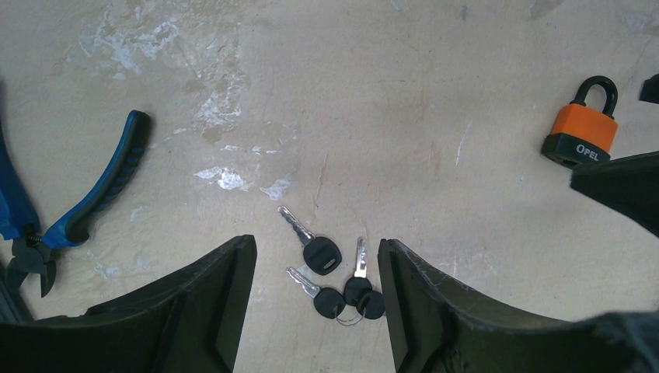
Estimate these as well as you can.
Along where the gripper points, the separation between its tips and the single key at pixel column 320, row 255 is 5.3 centimetres.
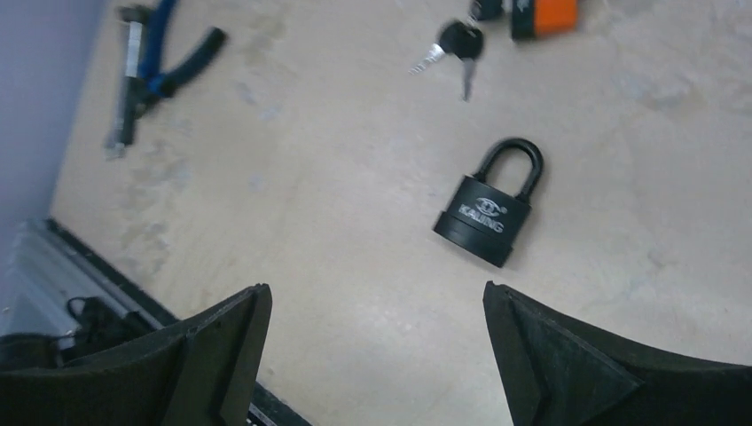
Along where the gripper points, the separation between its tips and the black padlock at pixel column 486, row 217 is 11.2 centimetres.
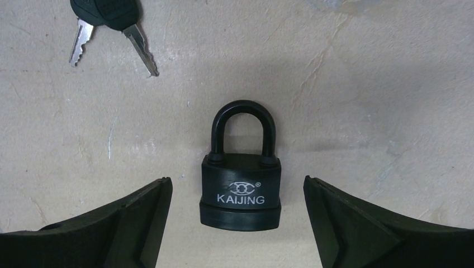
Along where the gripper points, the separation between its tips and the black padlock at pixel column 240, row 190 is 0.9 centimetres.
